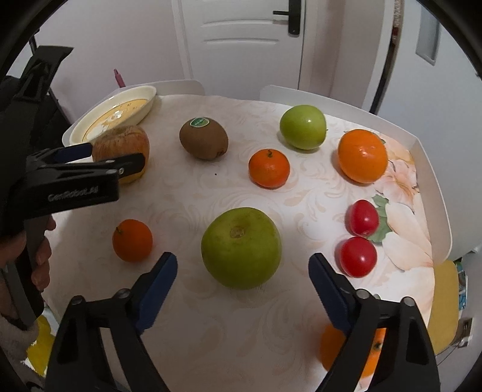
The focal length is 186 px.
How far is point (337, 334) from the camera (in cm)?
8.1
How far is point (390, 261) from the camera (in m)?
0.12
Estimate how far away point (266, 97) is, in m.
0.25
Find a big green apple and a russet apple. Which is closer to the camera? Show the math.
Big green apple: pixel (241, 247), depth ≈ 9.5 cm
Russet apple: pixel (122, 148), depth ≈ 14.5 cm
Compare the depths: 9.5 < 14.5
Closer: big green apple
